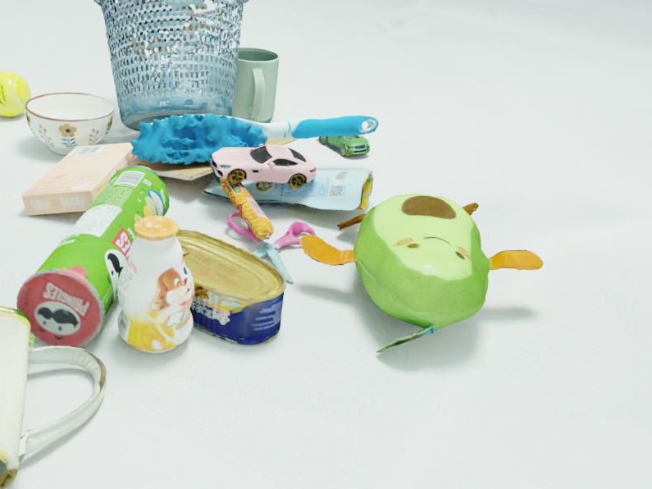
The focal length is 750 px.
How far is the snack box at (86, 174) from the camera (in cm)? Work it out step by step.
Opposite edges: (41, 215), (122, 142)
True size across the line of sight ≈ 12.6 cm
Size in the image = sqrt((122 - 41)^2 + (215 - 142)^2) = 109 px
Distance from the camera = focal length * true size / size in the image = 750 * 12.6 / 109 = 86.7 cm
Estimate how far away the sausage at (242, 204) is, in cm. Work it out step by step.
Opposite edges: (231, 171), (266, 239)
True size across the line of sight ≈ 8.4 cm
Size in the image = sqrt((266 - 231)^2 + (239 - 171)^2) = 76 px
Distance from the camera = focal length * true size / size in the image = 750 * 8.4 / 76 = 82.9 cm
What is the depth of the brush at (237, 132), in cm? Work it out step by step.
Opposite edges: (138, 130), (375, 130)
True size across the line of sight ≈ 29.3 cm
Size in the image = 375 - 138 = 237 px
Distance from the camera = focal length * true size / size in the image = 750 * 29.3 / 237 = 92.7 cm
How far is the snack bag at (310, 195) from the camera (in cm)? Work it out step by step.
Opposite edges: (204, 189), (371, 189)
True size across the line of sight ≈ 20.0 cm
Size in the image = 371 - 204 = 167 px
Distance from the camera = focal length * true size / size in the image = 750 * 20.0 / 167 = 89.8 cm
